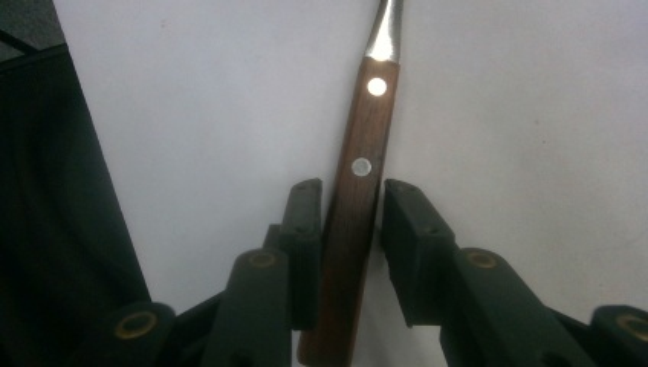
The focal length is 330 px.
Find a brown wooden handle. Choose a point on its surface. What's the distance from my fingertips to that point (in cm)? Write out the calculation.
Where the fingertips would meet: pixel (349, 203), depth ≈ 11.2 cm
Brown wooden handle: pixel (327, 341), depth ≈ 8.0 cm
Ahead = object depth - fingertip depth = 8.0 - 11.2 = -3.2 cm
Right of the fingertips ≈ -0.8 cm
Down from the fingertips ≈ 3.2 cm
Distance = sqrt(ahead^2 + right^2 + down^2) = sqrt((-3.2)^2 + (-0.8)^2 + 3.2^2) = 4.6 cm
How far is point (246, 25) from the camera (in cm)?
12.0
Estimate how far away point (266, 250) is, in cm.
6.9
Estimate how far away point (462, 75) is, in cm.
11.7
